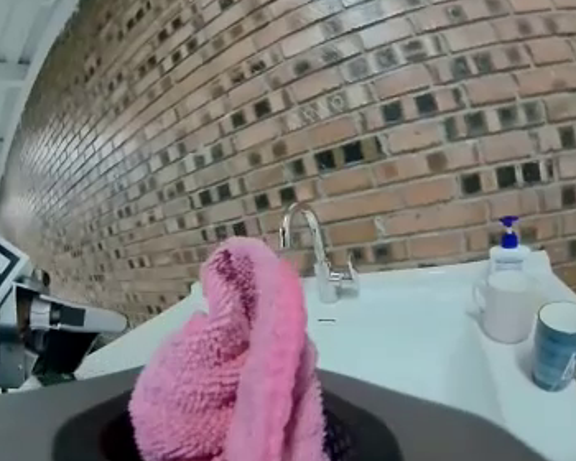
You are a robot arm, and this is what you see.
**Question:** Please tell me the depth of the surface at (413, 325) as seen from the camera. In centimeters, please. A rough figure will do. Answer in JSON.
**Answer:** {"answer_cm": 47}

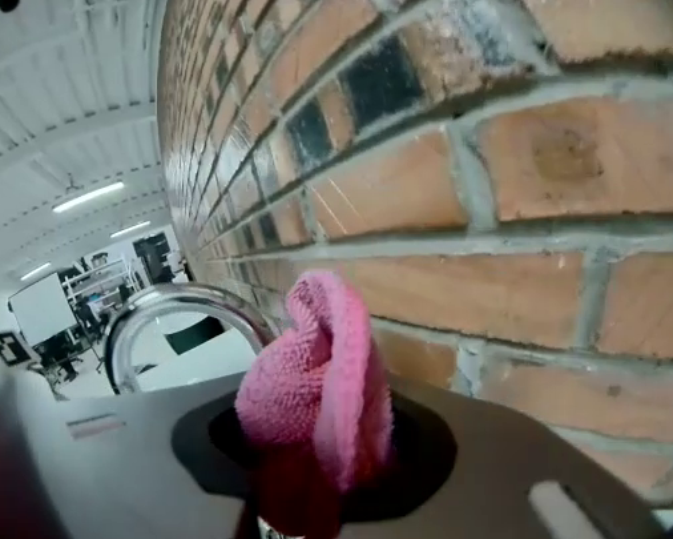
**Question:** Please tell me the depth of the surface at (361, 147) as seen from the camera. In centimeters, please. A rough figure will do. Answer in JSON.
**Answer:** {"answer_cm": 11}

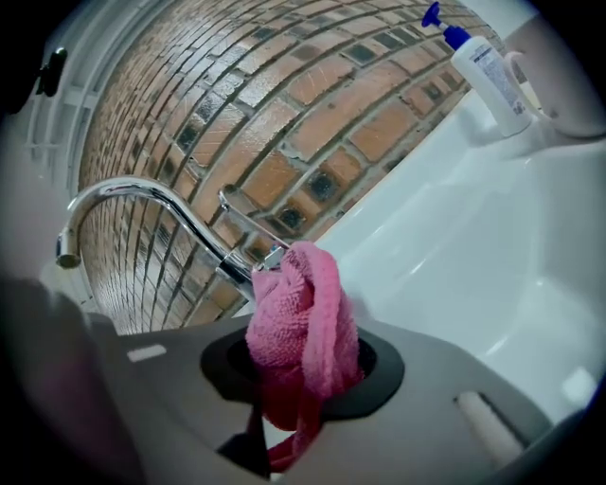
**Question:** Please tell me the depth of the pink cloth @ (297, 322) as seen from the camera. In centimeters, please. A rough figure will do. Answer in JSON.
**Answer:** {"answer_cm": 7}

